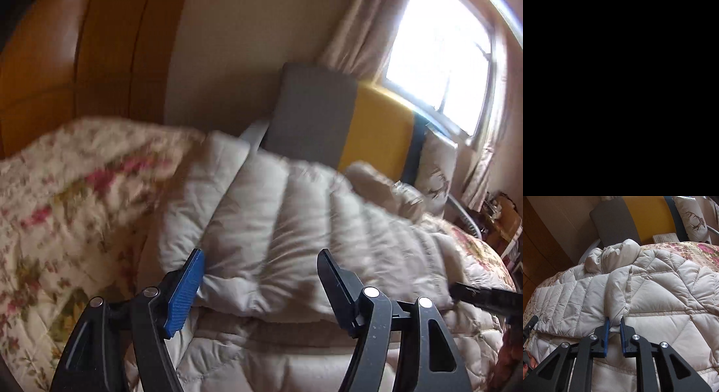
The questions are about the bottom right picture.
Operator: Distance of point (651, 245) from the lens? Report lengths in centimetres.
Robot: That's 28.3 cm.
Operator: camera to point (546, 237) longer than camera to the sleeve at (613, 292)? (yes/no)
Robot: Yes
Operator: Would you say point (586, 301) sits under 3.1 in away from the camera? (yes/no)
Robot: No
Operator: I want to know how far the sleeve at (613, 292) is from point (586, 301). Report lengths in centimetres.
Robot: About 5.4 cm, straight-line.
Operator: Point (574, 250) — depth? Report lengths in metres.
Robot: Maybe 1.276 m.
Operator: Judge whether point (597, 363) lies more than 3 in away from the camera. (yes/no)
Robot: Yes
